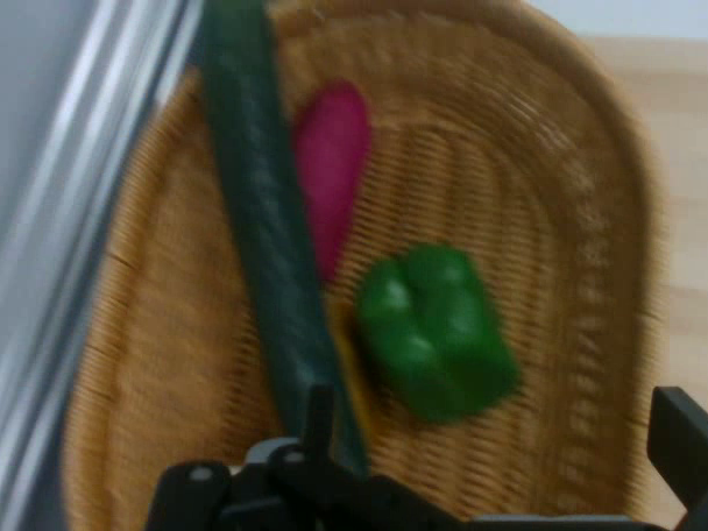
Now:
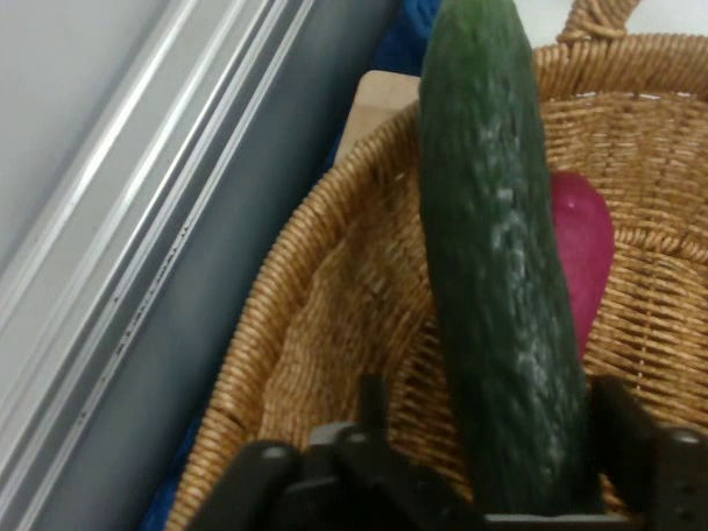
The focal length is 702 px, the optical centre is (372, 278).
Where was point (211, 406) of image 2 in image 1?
[102, 256]
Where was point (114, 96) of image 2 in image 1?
[70, 61]
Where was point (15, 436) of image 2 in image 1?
[35, 315]
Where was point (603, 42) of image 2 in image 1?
out of view
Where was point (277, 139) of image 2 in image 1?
hidden
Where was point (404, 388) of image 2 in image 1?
hidden
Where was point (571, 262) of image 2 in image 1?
[330, 143]
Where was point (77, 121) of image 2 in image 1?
[44, 85]
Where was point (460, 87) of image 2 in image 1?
[210, 41]
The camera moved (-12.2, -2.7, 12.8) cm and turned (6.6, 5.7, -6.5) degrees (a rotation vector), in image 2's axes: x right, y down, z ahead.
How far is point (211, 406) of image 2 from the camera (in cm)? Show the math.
Same point in image 1: (102, 256)
Lens distortion: small
With the camera's turn undone = (102, 256) rotated by (-6.6, -5.7, 6.5) degrees = (18, 302)
Parallax in x = 18 - 211 = -193 px
Pixels from centre = 18 - 372 = -354 px
Depth = (focal length * move right - pixels from centre * move ahead) / parallax = (702 * (-12.2) - (-354) * 12.8) / (-193) = (-8564.4 - (-4531.2)) / (-193) = -4033.2 / (-193) = 20.9 cm
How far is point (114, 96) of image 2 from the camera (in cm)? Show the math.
Same point in image 1: (70, 61)
Lens distortion: small
With the camera's turn undone = (70, 61) rotated by (-6.6, -5.7, 6.5) degrees = (18, 102)
Parallax in x = 18 - 114 = -96 px
Pixels from centre = 18 - 372 = -354 px
Depth = (focal length * move right - pixels from centre * move ahead) / parallax = (702 * (-12.2) - (-354) * 12.8) / (-96) = (-8564.4 - (-4531.2)) / (-96) = -4033.2 / (-96) = 42.0 cm
